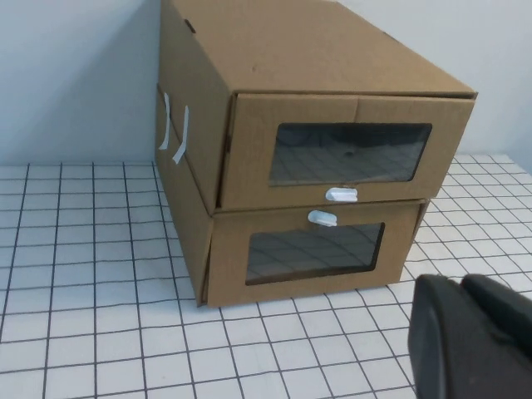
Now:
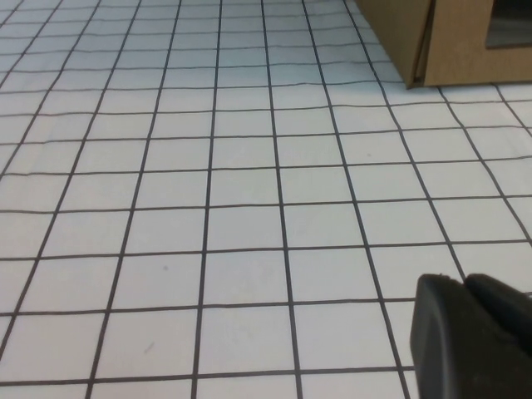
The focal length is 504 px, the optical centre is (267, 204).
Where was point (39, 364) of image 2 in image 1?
out of view
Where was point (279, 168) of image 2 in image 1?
[97, 396]
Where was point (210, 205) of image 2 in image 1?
out of view
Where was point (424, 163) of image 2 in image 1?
[200, 383]
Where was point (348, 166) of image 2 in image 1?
[148, 390]
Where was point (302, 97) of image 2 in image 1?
[120, 319]
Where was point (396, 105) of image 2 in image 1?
[188, 324]
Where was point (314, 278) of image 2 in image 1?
out of view
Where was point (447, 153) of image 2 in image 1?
[216, 372]
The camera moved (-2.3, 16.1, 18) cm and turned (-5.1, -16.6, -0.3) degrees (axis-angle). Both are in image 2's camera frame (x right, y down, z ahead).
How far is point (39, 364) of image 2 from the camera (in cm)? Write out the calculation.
Same point in image 1: out of view, so can't triangulate
Depth by eye ≈ 23.5 cm
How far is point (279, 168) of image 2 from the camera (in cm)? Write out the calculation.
Same point in image 1: (97, 396)
Lens distortion: small
With the camera's turn undone = (97, 396) rotated by (5.1, 16.6, 0.3) degrees = (251, 337)
Disparity in y = 337 - 168 = 169 px
Pixels from centre = 337 - 204 = 133 px
Depth = (focal length × move down - pixels from centre × move ahead) / disparity = (504 × 16.1 - 133 × 18) / 169 = (8114.4 - 2394) / 169 = 5720.4 / 169 = 33.8 cm
